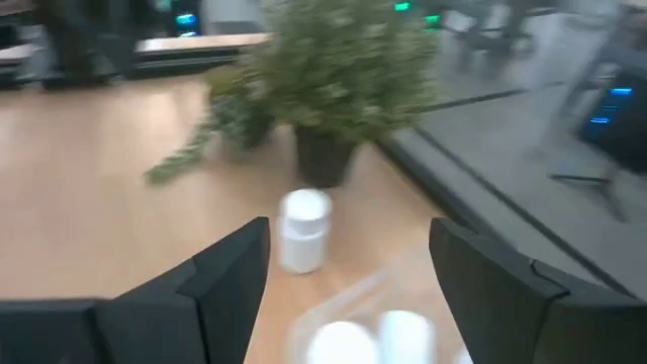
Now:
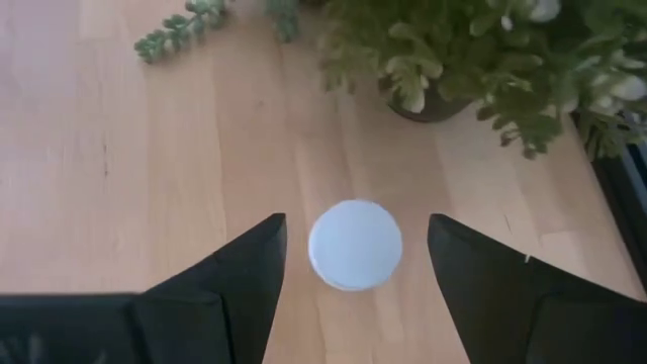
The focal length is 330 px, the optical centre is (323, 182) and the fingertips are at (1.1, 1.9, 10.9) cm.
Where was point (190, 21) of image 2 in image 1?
[179, 158]
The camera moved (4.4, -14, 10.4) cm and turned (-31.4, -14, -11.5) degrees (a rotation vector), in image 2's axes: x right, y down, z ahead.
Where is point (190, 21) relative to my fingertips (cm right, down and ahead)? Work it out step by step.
Match in image 1: (179, 158)
Lens distortion: small
With the camera's turn undone = (179, 158) rotated by (31.4, 14, 11.5) degrees = (275, -70)
Shift in y = -70 - 21 = -91 px
Pixels from centre = -70 - 182 = -252 px
Depth = (focal length · move down - pixels from centre · move ahead) / shift = (330 · (-14) - (-252) · 10.4) / (-91) = (-4620 - (-2620.8)) / (-91) = -1999.2 / (-91) = 22.0 cm
Right of the camera = (x - centre x) · depth / focal length = (190 - 323) · 22.0 / 330 = -8.9 cm
Down from the camera = (y - centre y) · depth / focal length = (21 - 182) · 22.0 / 330 = -10.7 cm
From the fingertips = (right, down, depth) - fingertips = (-8.9, -10.7, 22.0) - (1.1, 1.9, 10.9) = (-10.0, -12.6, 11.1) cm
If I closed now, would that point be between the fingertips? no
